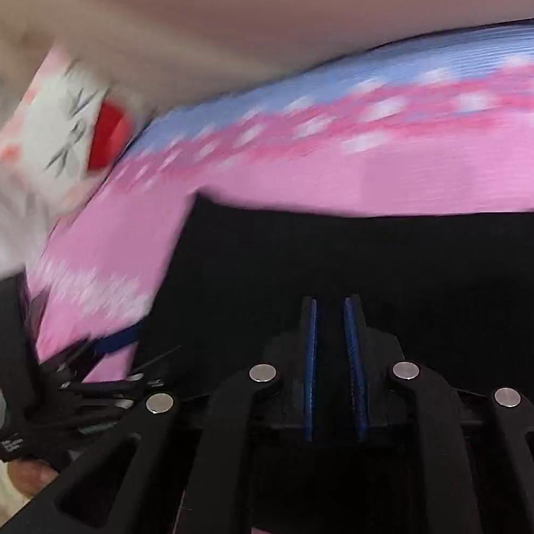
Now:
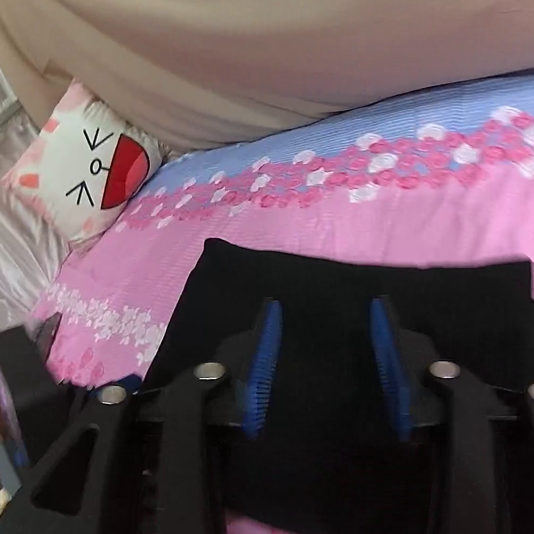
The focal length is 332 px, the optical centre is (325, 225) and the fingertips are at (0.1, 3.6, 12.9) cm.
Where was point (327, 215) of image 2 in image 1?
[326, 165]
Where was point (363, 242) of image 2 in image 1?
[368, 194]
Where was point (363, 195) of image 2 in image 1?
[366, 144]
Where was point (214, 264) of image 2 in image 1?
[204, 223]
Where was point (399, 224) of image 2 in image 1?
[407, 174]
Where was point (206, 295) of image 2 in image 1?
[196, 258]
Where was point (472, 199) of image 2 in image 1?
[484, 149]
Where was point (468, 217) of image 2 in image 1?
[481, 168]
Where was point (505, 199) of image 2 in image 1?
[520, 150]
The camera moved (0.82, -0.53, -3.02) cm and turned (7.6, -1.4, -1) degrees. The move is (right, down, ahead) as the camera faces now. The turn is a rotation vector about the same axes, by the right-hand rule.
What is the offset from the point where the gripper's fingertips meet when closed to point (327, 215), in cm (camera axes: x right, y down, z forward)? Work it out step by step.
In image 1: (326, 165)
Lens distortion: small
Corrected for the turn = (326, 165) rotated by (-7.6, 1.4, 1) degrees = (335, 210)
Parallax in x = 335 - 327 = 8 px, too small to triangulate
Depth by eye ≈ 37.3 cm
Right of the camera = (x - centre x) · depth / focal length = (327 - 325) · 37.3 / 332 = 0.2 cm
Down from the camera = (y - centre y) · depth / focal length = (215 - 225) · 37.3 / 332 = -1.1 cm
From the fingertips = (right, down, depth) - fingertips = (0.2, -1.1, 37.3) - (0.1, 3.6, 12.9) = (0.1, -4.7, 24.4) cm
Between the fingers? no
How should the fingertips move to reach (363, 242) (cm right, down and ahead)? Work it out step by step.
In image 1: (368, 194)
Lens distortion: small
Corrected for the turn = (368, 194) rotated by (-7.6, 1.4, 1) degrees = (376, 239)
Parallax in x = 376 - 363 = 13 px
Pixels from centre = 376 - 325 = 51 px
Depth = (focal length · move right - pixels from centre · move ahead) / parallax = (332 · 0.82 - 51 · (-3.02)) / 13 = (272.24 - (-154.02)) / 13 = 426.26 / 13 = 32.8 cm
Right of the camera = (x - centre x) · depth / focal length = (363 - 325) · 32.8 / 332 = 3.8 cm
Down from the camera = (y - centre y) · depth / focal length = (242 - 225) · 32.8 / 332 = 1.7 cm
From the fingertips = (right, down, depth) - fingertips = (3.8, 1.7, 32.8) - (0.1, 3.6, 12.9) = (3.7, -1.9, 19.9) cm
Between the fingers? no
